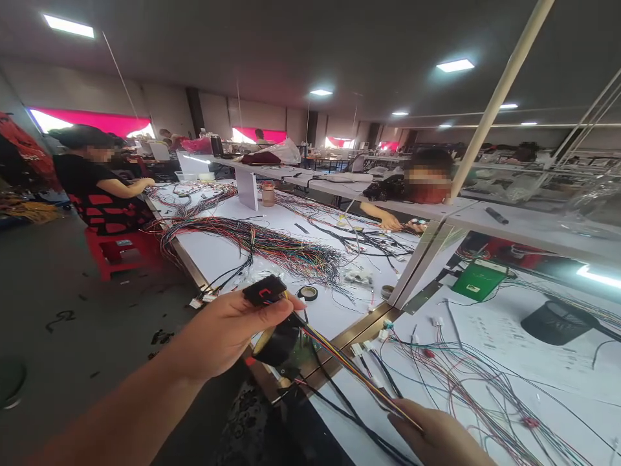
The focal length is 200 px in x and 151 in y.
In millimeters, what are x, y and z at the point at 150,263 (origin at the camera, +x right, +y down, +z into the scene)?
(-1338, 343, 1704)

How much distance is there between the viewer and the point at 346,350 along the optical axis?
43.8cm

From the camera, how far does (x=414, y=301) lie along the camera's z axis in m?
0.595

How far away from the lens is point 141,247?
160.9cm

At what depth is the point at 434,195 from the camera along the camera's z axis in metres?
0.461

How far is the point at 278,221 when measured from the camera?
3.604 ft

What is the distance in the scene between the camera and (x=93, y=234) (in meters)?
1.428

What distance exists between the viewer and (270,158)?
104.7 cm

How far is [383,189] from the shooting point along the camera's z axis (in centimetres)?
45.9

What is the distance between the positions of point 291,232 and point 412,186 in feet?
2.002

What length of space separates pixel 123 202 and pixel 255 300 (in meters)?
1.744

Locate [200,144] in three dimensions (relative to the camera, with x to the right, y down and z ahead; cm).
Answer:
(-75.0, -79.9, 137.7)

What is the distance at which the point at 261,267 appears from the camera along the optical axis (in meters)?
0.624

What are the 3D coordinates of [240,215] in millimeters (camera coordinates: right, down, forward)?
(-397, -135, 1163)

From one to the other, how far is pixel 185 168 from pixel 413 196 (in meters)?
2.154

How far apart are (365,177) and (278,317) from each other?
644 mm
